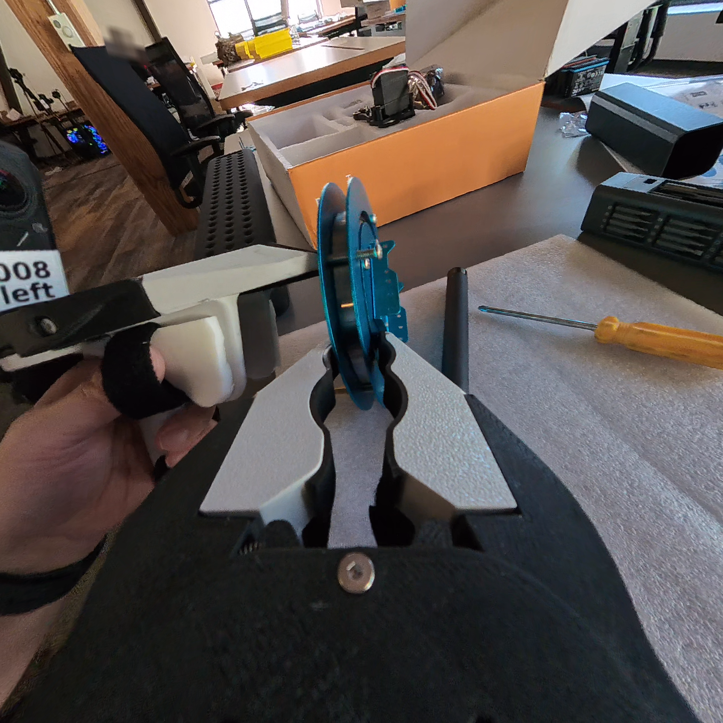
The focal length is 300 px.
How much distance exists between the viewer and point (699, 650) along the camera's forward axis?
0.106 meters

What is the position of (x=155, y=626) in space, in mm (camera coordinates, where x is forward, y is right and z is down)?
(44, -30, 39)

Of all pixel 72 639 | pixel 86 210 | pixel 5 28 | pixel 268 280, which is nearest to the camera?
pixel 72 639

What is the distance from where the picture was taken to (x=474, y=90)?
371 mm

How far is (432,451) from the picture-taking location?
76 millimetres

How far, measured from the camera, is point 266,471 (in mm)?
71

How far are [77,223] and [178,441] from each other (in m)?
4.492

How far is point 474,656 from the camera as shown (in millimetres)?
42

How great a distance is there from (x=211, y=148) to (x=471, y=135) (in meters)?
2.065

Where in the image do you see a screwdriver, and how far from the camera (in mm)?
(645, 338), 176 mm

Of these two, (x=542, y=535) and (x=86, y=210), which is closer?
(x=542, y=535)

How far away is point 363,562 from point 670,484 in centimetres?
16.7

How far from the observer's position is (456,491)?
67 mm

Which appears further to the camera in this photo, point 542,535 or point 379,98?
point 379,98

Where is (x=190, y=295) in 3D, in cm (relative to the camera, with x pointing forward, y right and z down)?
(11.3, -6.4, -2.4)

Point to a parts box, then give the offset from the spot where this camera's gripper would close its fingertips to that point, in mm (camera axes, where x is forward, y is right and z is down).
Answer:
(414, 164), offset (168, 58, -196)

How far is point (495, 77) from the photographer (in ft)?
1.211

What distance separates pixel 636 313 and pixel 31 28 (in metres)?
2.832

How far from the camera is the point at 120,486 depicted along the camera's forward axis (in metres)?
0.159
